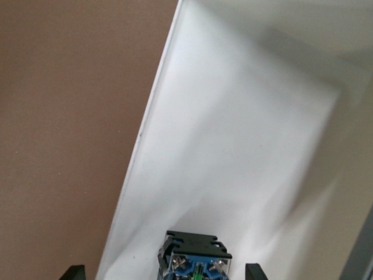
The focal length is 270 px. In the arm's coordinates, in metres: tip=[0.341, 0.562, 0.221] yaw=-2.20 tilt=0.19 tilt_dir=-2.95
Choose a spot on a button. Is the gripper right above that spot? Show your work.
Button: at (193, 279)
Spot straight below the gripper: (165, 268)
Offset right in the image: about 0.013 m
Offset up in the image: about 0.008 m (measured parallel to the ground, though from here the point appears below the landing spot)
Image right, in the arm's axes = (cos(yaw), sin(yaw)) = (cos(-2.20), sin(-2.20)) = (-0.589, -0.808)
Image up, in the arm's axes = (-sin(yaw), cos(yaw)) = (0.808, -0.589)
Move = offset right * image right + offset up * image up = 0.013 * (-0.589, -0.808) + 0.008 * (0.808, -0.589) = (-0.001, -0.015) m
New position = tip + move = (0.341, 0.562) + (-0.001, -0.015) = (0.340, 0.547) m
Distance to move = sqrt((-0.001)^2 + (-0.015)^2) = 0.015 m
Lined up (within 0.02 m)? 0.015 < 0.02, so yes
